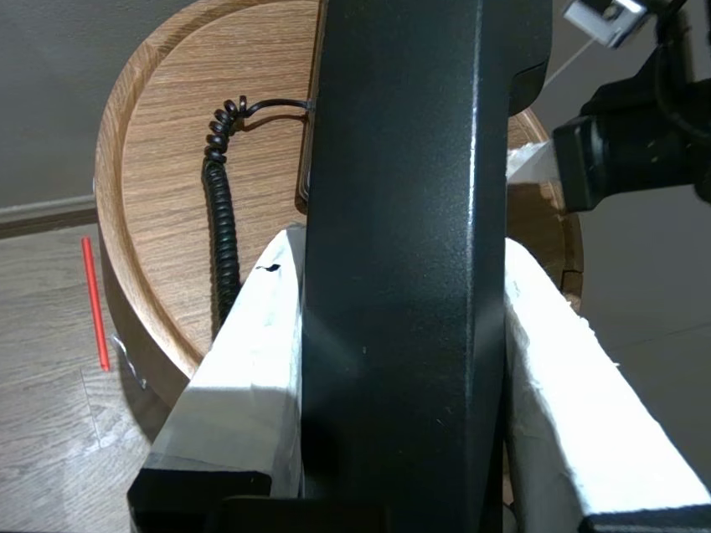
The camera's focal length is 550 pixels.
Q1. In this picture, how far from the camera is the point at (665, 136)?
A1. around 0.317 m

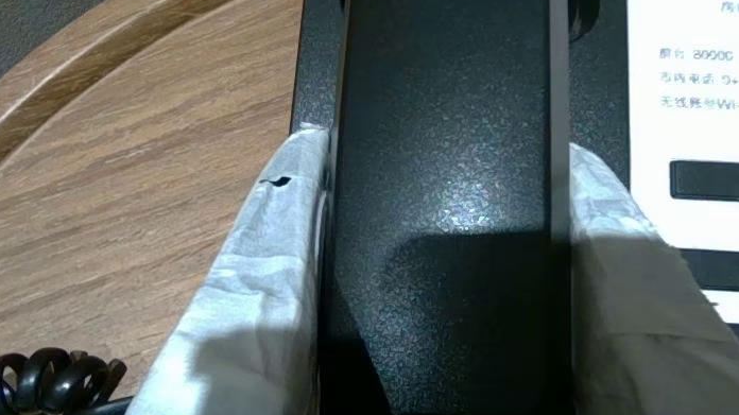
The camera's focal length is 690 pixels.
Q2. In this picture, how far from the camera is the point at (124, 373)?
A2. around 0.187 m

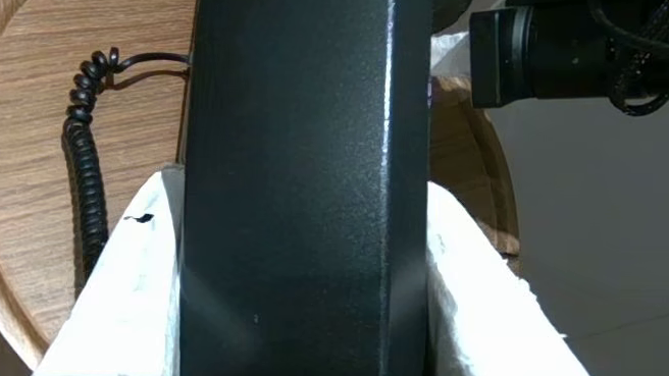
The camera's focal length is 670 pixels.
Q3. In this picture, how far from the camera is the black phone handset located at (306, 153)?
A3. around 0.092 m

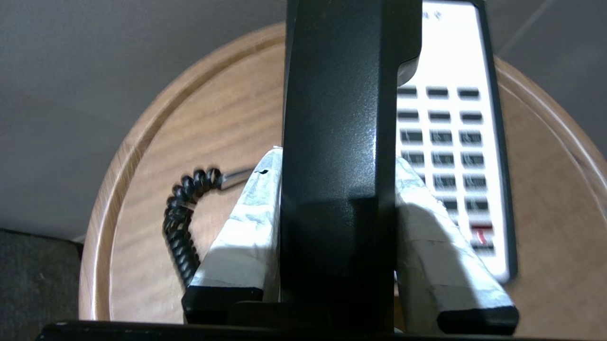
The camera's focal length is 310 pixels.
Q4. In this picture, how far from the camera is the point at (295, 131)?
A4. around 0.095 m

